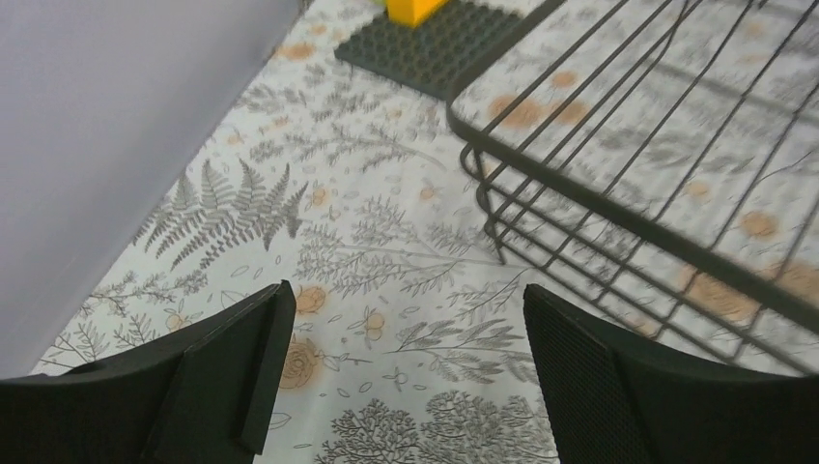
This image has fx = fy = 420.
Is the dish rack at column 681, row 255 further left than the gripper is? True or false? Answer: False.
